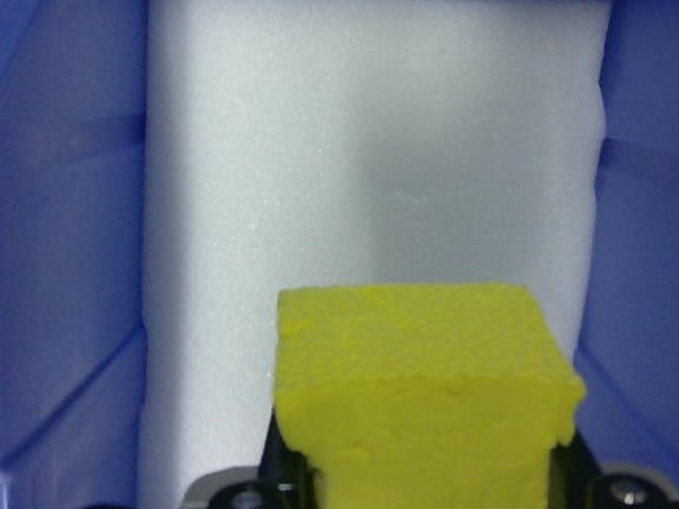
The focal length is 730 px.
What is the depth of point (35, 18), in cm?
18.7
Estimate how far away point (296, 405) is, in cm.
11.9
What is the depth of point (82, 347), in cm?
23.3
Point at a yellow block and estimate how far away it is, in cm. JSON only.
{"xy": [427, 399], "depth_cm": 11.8}
